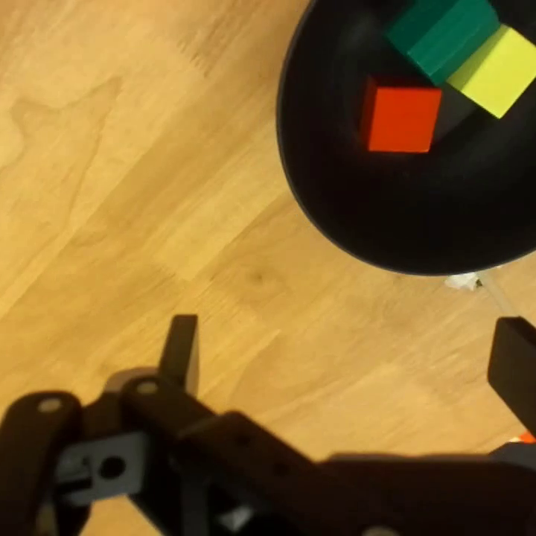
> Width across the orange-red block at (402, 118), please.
Something like 3 cm.
